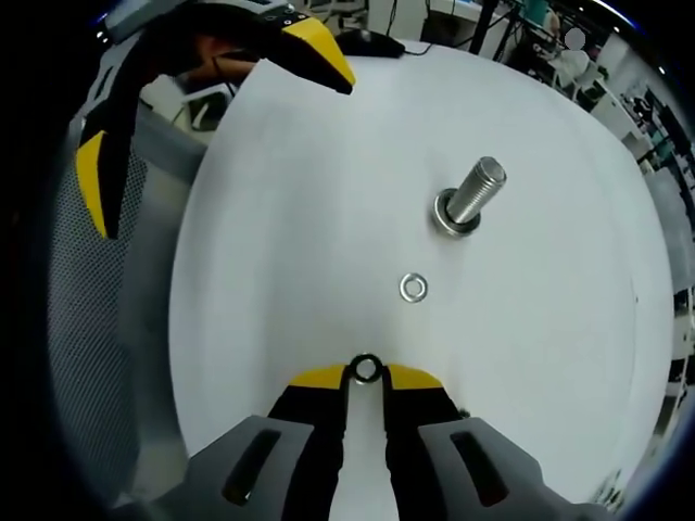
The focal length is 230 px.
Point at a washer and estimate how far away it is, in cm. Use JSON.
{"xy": [413, 288], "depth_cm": 14.8}
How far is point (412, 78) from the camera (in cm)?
21.1
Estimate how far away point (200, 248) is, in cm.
15.7
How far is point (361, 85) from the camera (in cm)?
20.4
